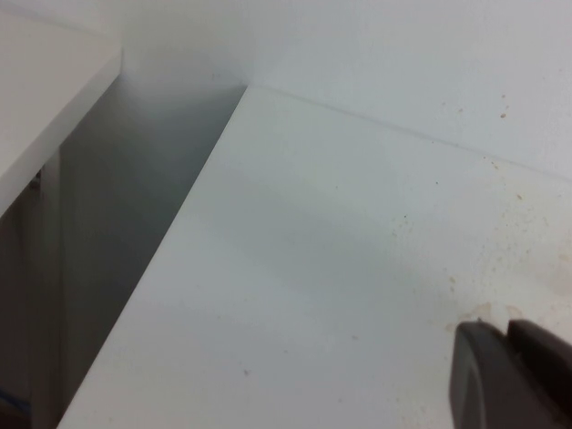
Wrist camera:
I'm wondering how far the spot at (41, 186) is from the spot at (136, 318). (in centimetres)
~36.5 centimetres.

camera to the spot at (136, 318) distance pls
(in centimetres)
~36.4 centimetres.

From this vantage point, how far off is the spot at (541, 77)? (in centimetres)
~56.3 centimetres.

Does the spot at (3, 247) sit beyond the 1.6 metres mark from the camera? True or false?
False.

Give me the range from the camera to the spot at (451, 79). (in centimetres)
~58.0 centimetres.

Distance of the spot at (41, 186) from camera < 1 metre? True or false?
True.

